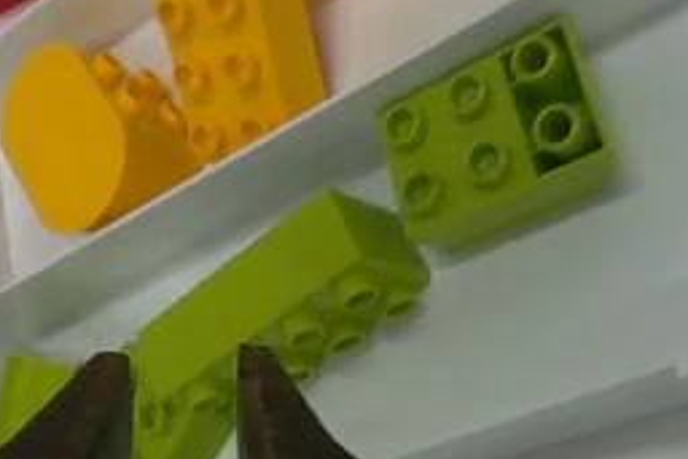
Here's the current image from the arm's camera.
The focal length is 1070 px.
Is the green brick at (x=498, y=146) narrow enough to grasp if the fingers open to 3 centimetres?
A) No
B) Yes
A
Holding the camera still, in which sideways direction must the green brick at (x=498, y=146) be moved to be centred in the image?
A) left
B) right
A
